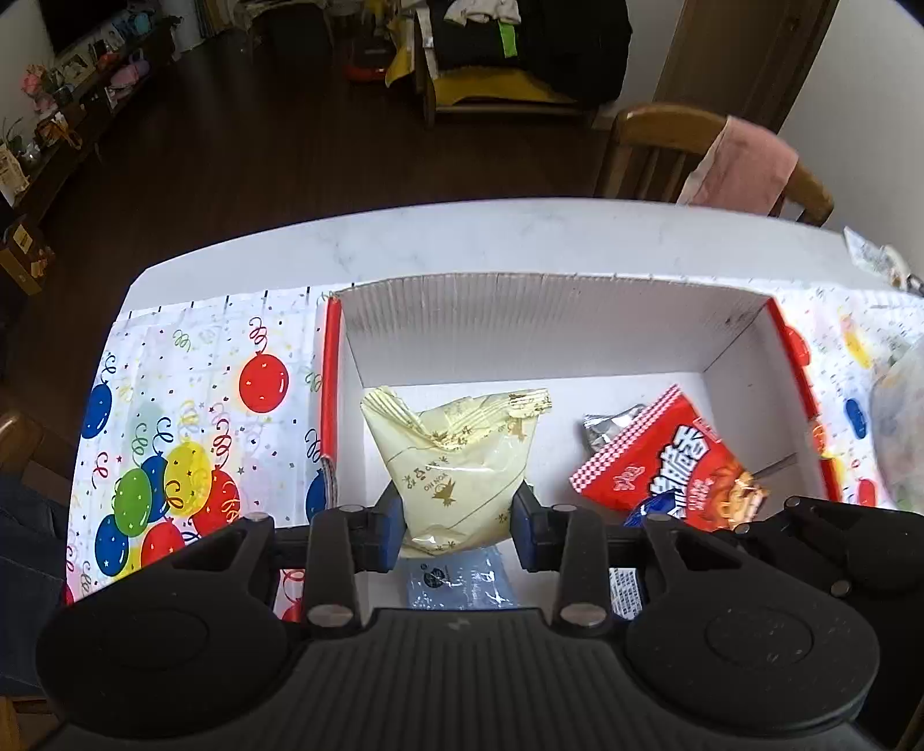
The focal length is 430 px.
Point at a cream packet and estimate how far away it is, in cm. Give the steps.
Location: (457, 457)
Edge pixels: (454, 550), (456, 400)
Apparent span = √((456 - 454)² + (550 - 400)²) = 150 px
True span ≈ 5.2 cm
Distance = focal length × true span / apparent span = 430 × 5.2 / 150 = 14.9 cm
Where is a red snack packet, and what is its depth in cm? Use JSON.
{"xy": [669, 449], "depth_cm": 23.2}
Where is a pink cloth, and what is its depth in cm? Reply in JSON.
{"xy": [745, 168], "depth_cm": 53.6}
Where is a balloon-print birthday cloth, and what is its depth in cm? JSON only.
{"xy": [200, 428], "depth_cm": 28.2}
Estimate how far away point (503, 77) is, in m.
1.42
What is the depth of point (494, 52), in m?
1.26
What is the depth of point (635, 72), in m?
1.50
